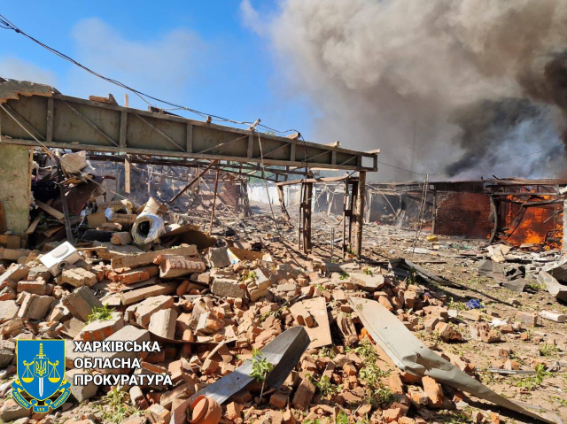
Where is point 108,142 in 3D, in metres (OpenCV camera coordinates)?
(-4.18, -1.67, 6.76)

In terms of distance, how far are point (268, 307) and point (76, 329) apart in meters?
2.71

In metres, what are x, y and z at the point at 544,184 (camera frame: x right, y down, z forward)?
(13.71, -1.44, 14.88)

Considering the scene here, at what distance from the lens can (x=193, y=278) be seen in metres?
5.21

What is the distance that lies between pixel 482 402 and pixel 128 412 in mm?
4001

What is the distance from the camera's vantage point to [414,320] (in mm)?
5316

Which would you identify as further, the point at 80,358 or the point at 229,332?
the point at 229,332

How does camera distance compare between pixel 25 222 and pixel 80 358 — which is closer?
pixel 80 358

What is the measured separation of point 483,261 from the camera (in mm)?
11922

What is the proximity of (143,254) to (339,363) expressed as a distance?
3856 millimetres

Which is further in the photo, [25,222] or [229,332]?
[25,222]

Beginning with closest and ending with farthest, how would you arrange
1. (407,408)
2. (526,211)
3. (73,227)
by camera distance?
(407,408), (73,227), (526,211)

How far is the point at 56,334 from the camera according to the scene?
370cm

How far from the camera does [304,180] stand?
10047mm

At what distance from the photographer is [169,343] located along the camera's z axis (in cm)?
369

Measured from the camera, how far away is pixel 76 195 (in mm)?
8375

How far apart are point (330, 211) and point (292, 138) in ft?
82.7

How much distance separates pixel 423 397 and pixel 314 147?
7811 millimetres

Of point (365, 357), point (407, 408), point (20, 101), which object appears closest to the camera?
point (407, 408)

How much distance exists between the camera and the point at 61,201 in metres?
7.75

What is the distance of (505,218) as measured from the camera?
20922 millimetres

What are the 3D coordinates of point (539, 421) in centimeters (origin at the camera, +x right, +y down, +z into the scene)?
(292, 239, 323)

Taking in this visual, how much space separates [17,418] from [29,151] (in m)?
5.92
